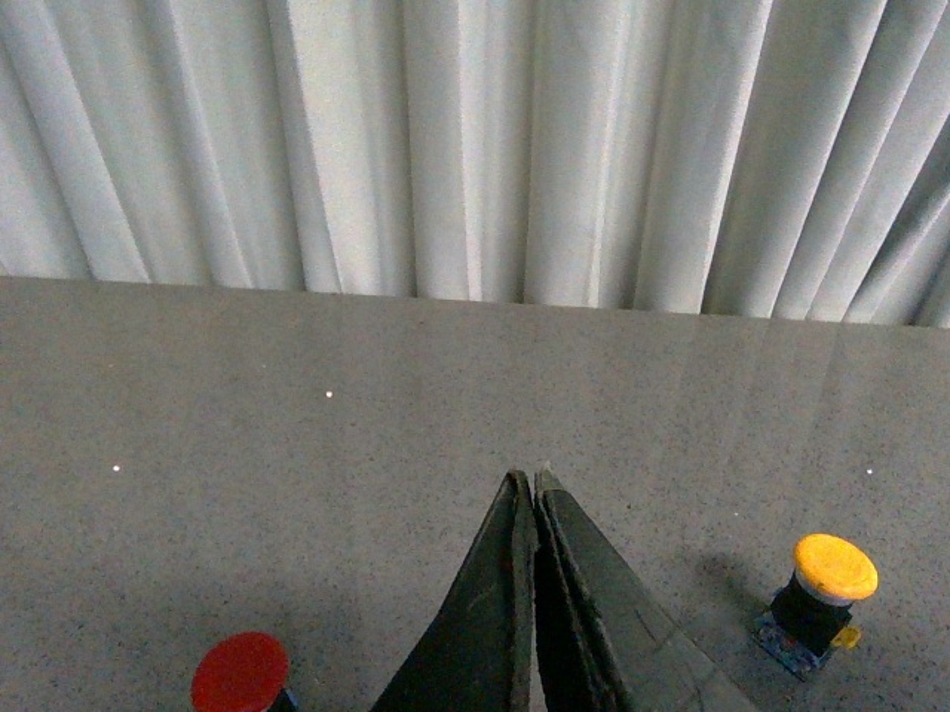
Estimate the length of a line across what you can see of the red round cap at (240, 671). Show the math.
Actual size ≈ 3.6 cm
Opposite edges: (196, 671), (288, 671)
Apparent size = 288 - 196 = 92 px
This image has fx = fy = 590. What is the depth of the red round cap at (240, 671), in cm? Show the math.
Distance = focal length · actual size / apparent size = 590 · 3.6 / 92 = 23.1 cm
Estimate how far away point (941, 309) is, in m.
0.688
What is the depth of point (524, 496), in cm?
9.0
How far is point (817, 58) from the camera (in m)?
0.529
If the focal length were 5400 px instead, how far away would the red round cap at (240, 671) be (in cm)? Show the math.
Distance = focal length · actual size / apparent size = 5400 · 3.6 / 92 = 211.3 cm
